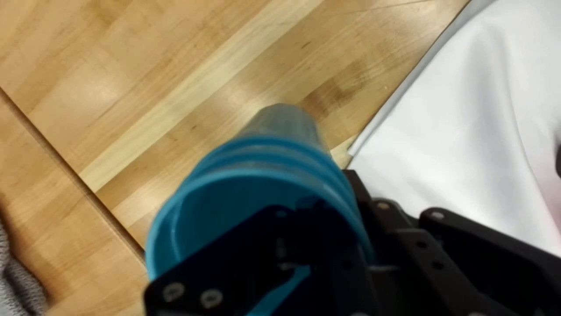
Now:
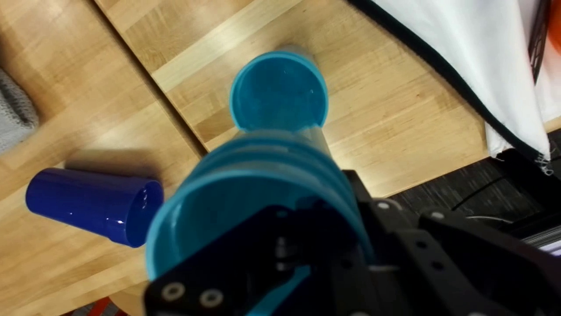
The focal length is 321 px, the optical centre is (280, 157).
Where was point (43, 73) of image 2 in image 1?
[53, 265]
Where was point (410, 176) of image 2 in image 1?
out of view
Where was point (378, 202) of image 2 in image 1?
on the gripper
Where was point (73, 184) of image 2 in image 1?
out of view
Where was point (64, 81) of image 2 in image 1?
[73, 272]
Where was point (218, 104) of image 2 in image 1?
hidden
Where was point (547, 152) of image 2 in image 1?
out of view
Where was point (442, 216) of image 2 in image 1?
on the gripper
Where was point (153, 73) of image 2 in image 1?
hidden
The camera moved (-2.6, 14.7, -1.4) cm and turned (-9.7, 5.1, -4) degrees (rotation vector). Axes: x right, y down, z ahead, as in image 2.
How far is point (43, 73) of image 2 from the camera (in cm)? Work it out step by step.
Match in image 1: (53, 265)
Lens distortion: small
With the camera's turn undone = (53, 265) rotated by (9.7, -5.1, 4) degrees = (12, 195)
Shift in y = 195 − 73 = 122 px
Pixels from centre = 195 − 157 = 38 px
Depth = (focal length × move down − pixels from centre × move ahead) ÷ shift = (321 × 14.7 − 38 × (-1.4)) ÷ 122 = (4718.7 − (-53.2)) ÷ 122 = 4771.9 ÷ 122 = 39.1 cm
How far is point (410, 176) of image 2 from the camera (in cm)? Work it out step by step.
Match in image 1: out of view, so can't triangulate
Depth by eye ≈ 40.0 cm
